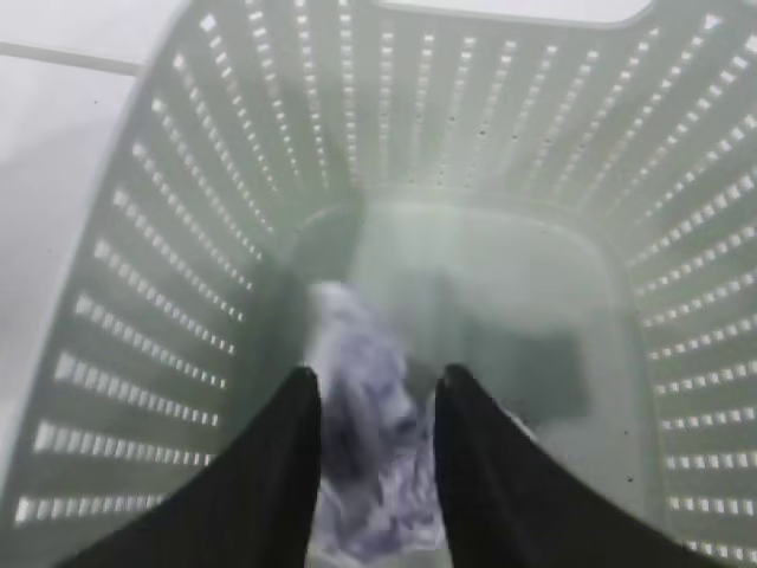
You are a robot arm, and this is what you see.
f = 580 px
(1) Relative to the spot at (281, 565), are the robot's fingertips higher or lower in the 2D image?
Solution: Higher
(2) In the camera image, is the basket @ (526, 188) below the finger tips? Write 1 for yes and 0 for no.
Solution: 0
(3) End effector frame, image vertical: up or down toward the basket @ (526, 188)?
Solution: Up
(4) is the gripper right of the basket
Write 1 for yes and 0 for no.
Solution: 0
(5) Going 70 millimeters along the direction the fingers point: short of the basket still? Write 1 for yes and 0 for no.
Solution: 1
